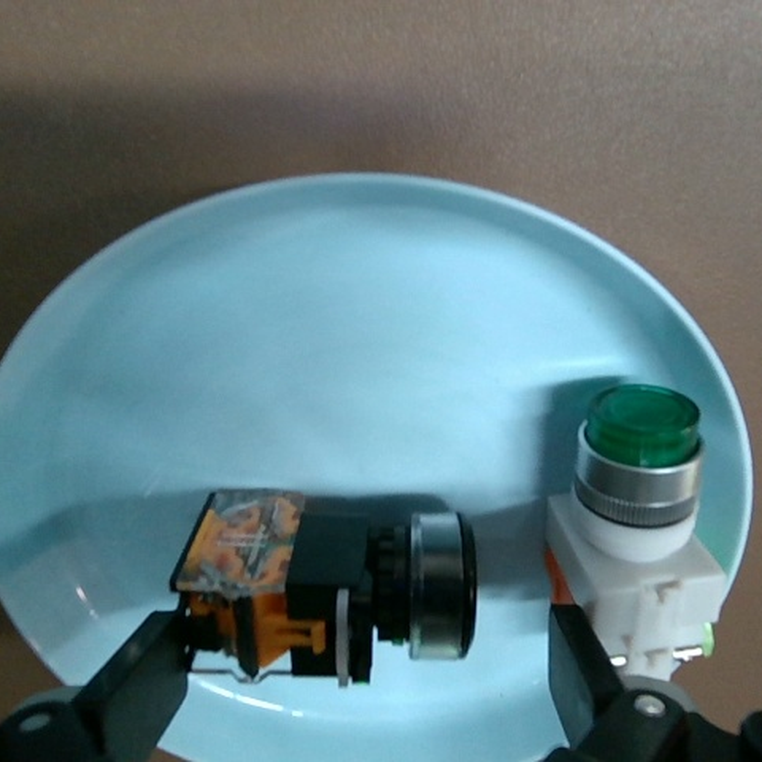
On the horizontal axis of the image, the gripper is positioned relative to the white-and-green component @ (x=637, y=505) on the left.
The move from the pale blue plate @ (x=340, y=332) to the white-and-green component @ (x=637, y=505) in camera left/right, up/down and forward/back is 0.066 m to the right, 0.038 m down and 0.002 m back.
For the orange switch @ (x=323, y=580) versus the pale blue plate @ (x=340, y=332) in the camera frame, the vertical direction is down.
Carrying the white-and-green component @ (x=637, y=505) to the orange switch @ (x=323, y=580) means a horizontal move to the left in the frame.
